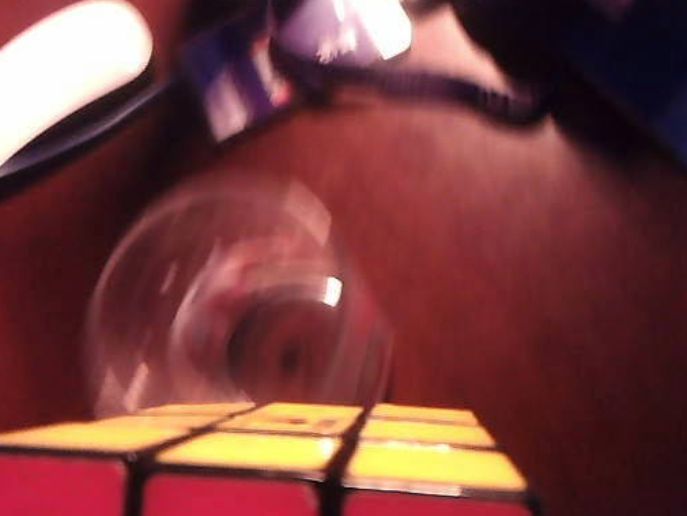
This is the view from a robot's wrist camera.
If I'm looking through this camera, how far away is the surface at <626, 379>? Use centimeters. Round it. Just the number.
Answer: 23
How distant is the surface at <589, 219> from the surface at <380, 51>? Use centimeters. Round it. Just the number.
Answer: 12
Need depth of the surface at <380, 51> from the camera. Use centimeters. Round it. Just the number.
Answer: 29
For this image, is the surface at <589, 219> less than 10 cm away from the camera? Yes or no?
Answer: no
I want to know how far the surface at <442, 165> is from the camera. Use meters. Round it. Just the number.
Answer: 0.27
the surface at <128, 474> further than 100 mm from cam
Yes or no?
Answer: no
